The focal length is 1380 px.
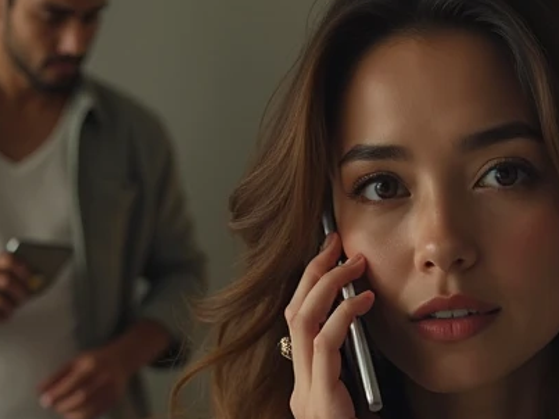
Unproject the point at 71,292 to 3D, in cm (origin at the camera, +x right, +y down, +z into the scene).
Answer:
(-38, 15, 254)

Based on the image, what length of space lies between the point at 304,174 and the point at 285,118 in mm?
72

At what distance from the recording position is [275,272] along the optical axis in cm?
131

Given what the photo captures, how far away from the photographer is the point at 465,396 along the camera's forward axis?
4.37 feet

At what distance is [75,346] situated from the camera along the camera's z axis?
2.54 meters

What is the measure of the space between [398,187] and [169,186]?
158 cm

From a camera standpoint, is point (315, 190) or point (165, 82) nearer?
point (315, 190)

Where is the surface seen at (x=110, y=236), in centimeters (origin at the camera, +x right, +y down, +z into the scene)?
(-31, 5, 259)

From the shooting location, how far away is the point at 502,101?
1205 mm

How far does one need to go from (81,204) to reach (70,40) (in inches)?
12.1

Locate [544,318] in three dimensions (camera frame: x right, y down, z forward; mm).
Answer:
(236, 97, 1213)

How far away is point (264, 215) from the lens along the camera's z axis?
4.26 feet

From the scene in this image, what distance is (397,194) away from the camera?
1.23 metres

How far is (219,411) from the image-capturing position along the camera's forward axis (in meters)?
1.35

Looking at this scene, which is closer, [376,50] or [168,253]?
[376,50]

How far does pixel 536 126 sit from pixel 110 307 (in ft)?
4.96

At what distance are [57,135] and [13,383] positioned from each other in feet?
1.55

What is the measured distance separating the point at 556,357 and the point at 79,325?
1.35m

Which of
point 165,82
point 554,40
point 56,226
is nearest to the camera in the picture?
point 554,40

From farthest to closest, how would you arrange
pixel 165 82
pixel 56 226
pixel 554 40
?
1. pixel 165 82
2. pixel 56 226
3. pixel 554 40

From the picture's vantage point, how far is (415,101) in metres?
1.22

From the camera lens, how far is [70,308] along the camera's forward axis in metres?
2.54
